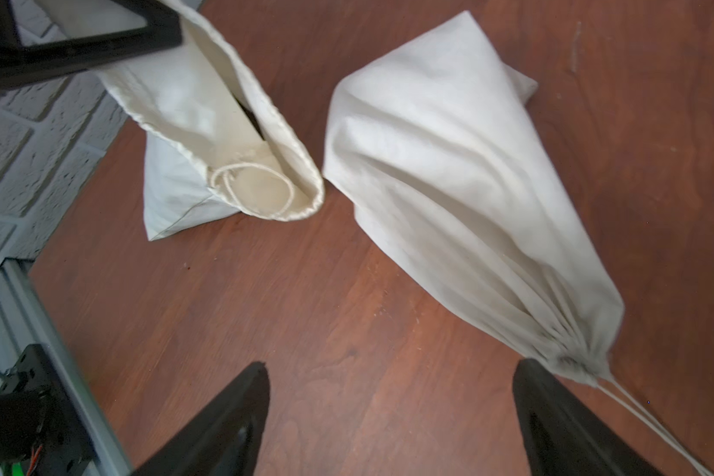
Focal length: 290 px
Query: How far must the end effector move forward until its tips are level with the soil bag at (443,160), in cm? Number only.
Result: 11.6
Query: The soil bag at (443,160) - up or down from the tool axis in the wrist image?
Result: up
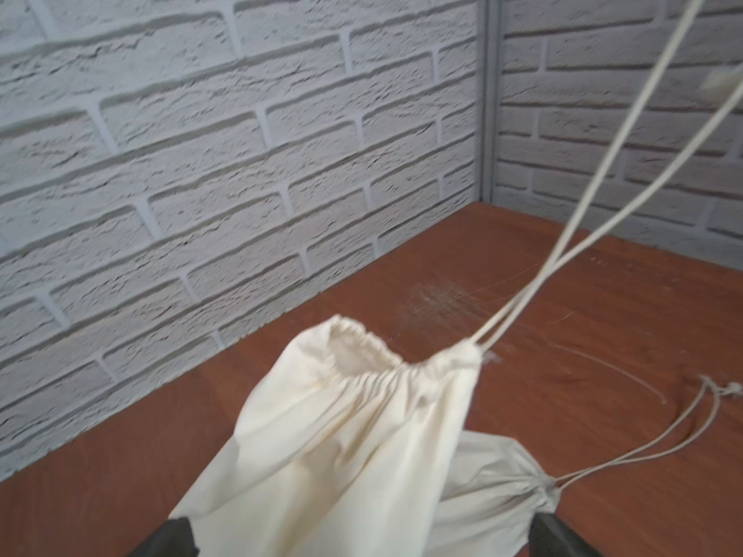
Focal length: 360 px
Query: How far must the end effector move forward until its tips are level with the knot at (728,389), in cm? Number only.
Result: 20.8
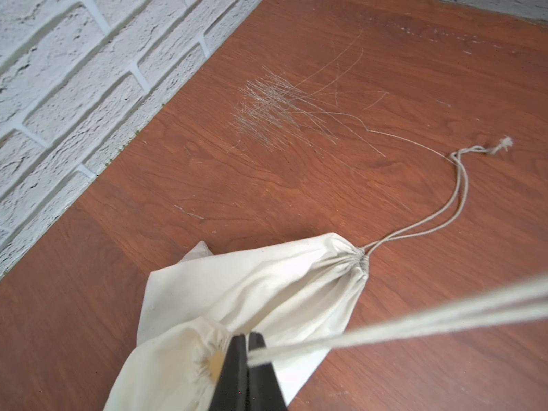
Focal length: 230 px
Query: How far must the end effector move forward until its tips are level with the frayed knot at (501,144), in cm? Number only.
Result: 21.3
